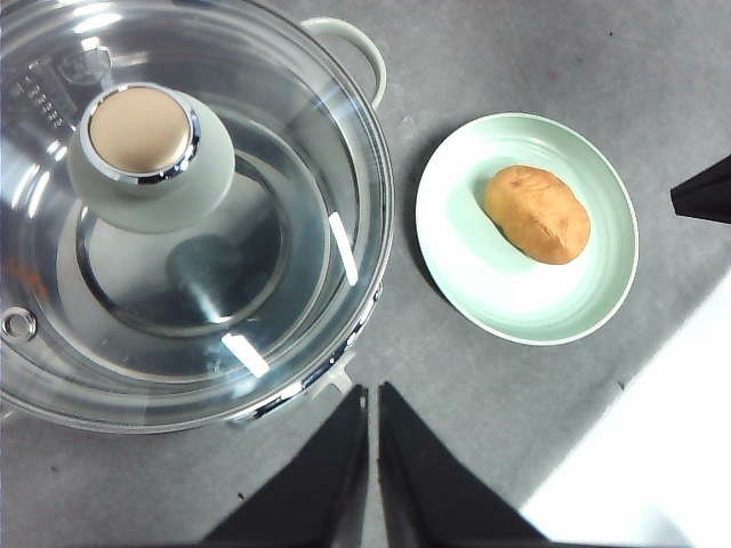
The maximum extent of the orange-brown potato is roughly 4 inches.
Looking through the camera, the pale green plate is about 18 inches away.
